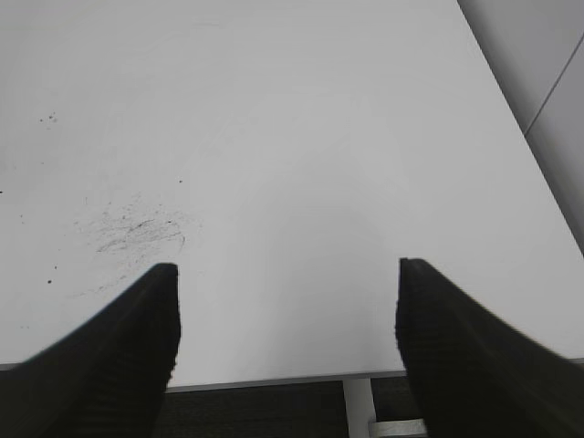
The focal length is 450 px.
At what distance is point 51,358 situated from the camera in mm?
76

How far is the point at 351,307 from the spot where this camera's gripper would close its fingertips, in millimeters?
248

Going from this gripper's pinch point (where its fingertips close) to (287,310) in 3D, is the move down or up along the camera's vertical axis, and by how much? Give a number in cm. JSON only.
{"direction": "down", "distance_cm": 6.1}

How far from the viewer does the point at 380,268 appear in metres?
0.378

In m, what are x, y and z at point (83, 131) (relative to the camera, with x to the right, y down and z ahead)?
(-0.218, -0.073, 0.466)

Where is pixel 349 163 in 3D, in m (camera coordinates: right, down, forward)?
(0.055, -0.038, 0.443)

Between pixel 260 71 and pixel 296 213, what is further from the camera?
pixel 260 71

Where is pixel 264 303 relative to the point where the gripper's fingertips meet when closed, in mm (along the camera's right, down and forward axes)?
(-23, 56, 238)

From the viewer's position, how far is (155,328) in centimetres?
10.0

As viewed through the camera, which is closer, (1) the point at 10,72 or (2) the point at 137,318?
(2) the point at 137,318

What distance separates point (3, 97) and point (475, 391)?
0.564m

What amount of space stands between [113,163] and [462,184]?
1.108ft

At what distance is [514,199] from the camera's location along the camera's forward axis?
418 millimetres

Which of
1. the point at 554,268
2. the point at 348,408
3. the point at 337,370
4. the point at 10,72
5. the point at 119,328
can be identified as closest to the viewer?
the point at 119,328

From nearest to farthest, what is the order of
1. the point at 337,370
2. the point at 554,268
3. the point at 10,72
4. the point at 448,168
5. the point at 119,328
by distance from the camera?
the point at 119,328 < the point at 337,370 < the point at 554,268 < the point at 448,168 < the point at 10,72

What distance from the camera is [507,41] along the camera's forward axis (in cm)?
52.5

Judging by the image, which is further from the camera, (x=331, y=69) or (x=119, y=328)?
(x=331, y=69)

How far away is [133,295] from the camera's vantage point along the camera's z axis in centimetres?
9.8

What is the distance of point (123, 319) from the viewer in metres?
0.088

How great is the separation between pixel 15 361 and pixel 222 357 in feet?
0.500

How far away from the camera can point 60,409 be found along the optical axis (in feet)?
0.202

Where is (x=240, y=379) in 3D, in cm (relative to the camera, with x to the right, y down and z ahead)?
(-3.9, 12.8, 32.7)

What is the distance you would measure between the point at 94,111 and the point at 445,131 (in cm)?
37.2

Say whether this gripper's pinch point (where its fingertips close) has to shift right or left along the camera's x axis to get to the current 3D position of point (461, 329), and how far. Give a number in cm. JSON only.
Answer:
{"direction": "right", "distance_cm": 3.2}

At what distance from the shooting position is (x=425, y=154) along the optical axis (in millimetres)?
449

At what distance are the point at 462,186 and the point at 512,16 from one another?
9.12 inches

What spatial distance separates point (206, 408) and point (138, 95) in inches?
34.83
